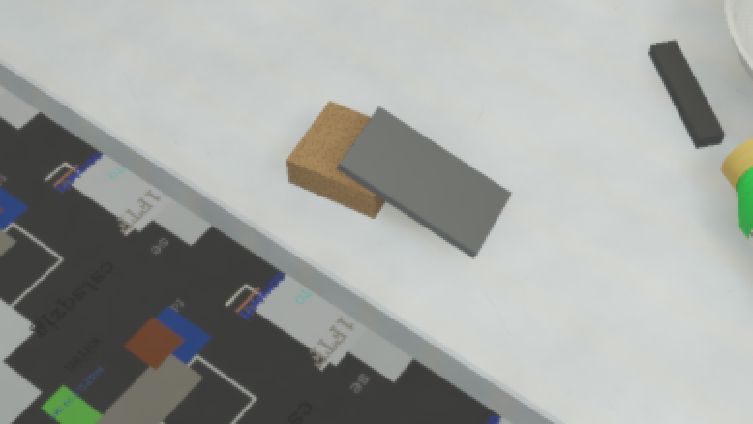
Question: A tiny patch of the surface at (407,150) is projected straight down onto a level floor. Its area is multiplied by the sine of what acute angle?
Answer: 70°

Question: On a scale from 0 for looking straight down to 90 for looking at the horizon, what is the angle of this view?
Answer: 35°

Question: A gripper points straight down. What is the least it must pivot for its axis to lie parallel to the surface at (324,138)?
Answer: 90°

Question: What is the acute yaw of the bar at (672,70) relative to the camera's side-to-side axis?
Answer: 77°

